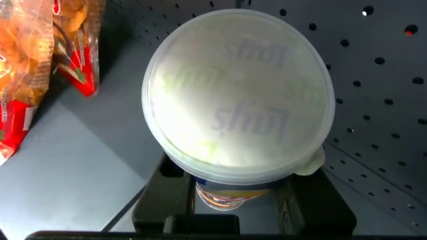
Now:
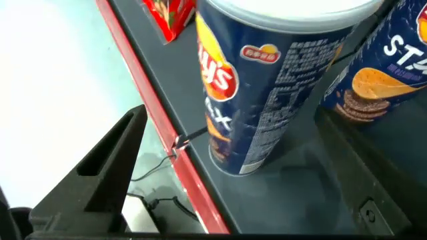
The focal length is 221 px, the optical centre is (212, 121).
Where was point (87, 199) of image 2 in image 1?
on the gripper
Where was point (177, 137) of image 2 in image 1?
out of view
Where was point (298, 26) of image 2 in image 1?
moved
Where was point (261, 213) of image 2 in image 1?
out of view
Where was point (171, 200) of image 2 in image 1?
out of view
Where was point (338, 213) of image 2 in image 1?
out of view
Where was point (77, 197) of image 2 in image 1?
on the gripper
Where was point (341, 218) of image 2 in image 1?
out of view
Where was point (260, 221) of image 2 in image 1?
out of view
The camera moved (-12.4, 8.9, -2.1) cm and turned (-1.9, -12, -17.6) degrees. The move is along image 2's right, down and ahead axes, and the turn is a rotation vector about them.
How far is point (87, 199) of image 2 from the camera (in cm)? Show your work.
Match in image 1: it moves with the camera, so can't triangulate
Depth by eye: about 7.1 cm
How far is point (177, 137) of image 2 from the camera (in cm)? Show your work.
Match in image 1: out of view, so can't triangulate
Depth by eye: about 28.1 cm
